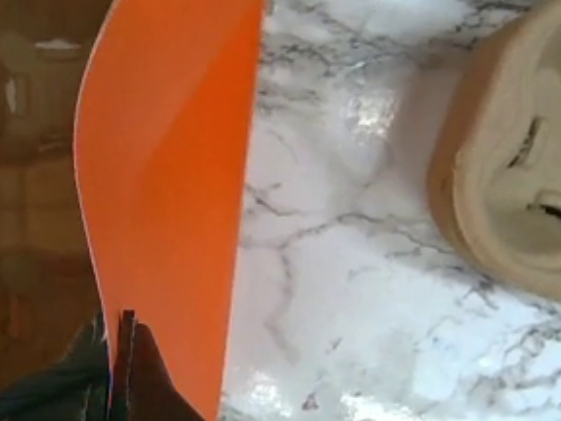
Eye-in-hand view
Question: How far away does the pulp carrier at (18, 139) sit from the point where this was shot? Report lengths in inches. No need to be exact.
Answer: 12 inches.

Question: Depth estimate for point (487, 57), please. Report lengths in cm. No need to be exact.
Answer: I'd estimate 29 centimetres.

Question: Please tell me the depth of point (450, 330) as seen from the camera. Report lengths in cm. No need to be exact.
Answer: Roughly 37 centimetres.

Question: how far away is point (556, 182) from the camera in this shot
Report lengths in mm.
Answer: Maybe 318 millimetres.

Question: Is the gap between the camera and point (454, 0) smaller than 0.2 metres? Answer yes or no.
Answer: No

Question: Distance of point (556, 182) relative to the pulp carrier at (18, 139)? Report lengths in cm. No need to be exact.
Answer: approx 21 centimetres

